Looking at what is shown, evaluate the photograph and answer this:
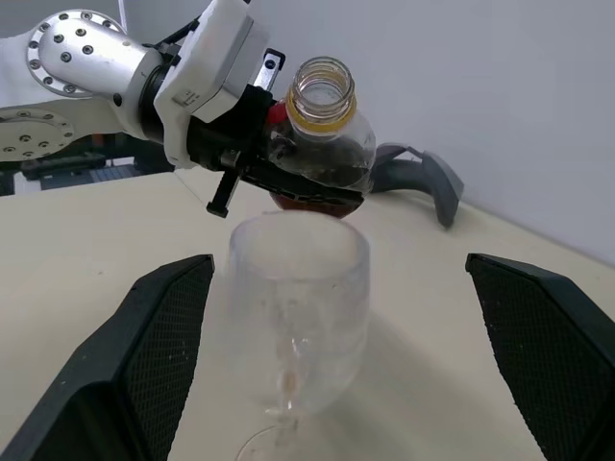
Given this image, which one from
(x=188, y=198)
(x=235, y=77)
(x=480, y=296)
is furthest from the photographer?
(x=188, y=198)

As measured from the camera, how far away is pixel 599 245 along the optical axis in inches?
19.66

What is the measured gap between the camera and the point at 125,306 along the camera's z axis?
0.227 feet

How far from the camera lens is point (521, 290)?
79 mm

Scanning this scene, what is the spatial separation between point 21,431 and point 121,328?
0.73 inches

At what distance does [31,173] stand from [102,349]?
3.232 ft

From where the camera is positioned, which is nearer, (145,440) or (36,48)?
(145,440)

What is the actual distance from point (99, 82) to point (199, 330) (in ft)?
0.591

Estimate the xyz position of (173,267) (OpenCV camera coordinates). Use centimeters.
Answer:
(-3.1, 0.9, 8.6)

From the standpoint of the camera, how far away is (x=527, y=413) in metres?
0.076

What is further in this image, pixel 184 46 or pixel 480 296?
pixel 184 46

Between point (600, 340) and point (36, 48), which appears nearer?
point (600, 340)

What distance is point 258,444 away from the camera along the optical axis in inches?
10.05

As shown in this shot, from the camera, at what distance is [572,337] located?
0.064 m

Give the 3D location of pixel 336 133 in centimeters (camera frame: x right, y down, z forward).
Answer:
(1.5, -4.8, 18.3)

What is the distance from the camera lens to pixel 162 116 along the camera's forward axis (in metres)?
0.184

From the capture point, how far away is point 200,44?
15.1cm

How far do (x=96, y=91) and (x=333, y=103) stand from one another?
0.448ft

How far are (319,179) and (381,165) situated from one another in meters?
0.400

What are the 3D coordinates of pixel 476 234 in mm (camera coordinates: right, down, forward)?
(244, 6, 542)

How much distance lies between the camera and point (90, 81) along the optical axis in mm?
205

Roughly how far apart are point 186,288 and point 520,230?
23.34 inches

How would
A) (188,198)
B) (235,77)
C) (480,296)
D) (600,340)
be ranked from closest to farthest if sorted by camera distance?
(600,340) → (480,296) → (235,77) → (188,198)
